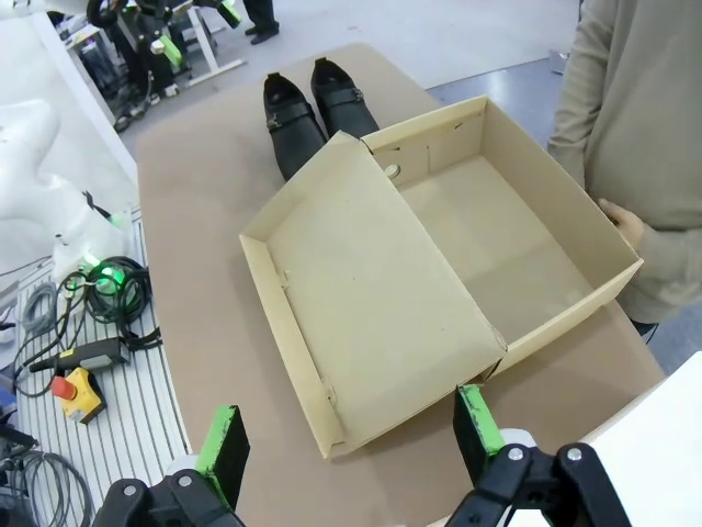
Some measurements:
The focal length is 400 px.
Depth order question: does the box near (570, 291) come after point (148, 379) going away from the camera?
No.
how far between the emergency-stop button near (78, 396) and the box near (570, 291)
33.3 inches.
Looking at this photo, what's the depth of the emergency-stop button near (78, 396)?
24.8 inches.
distance camera point (665, 413)
10.1 inches.
